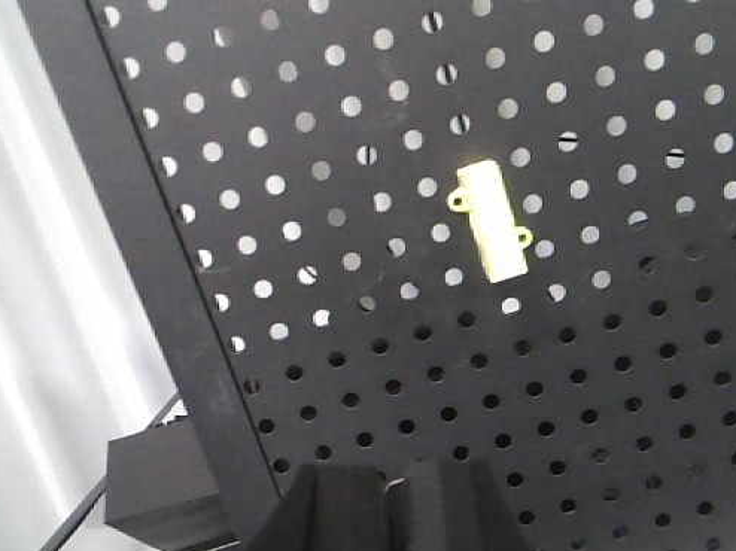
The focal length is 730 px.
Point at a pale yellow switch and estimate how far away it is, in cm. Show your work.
Pixel: (490, 222)
Endpoints: (465, 167), (516, 275)
Apparent span = sqrt((516 - 465)**2 + (275 - 167)**2) = 119 px
Real span ~ 3.8 cm
Depth = focal length * real span / apparent span = 730 * 3.8 / 119 = 23.3 cm
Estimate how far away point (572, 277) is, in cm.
24.8
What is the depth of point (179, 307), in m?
0.25
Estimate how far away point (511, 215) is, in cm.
23.2
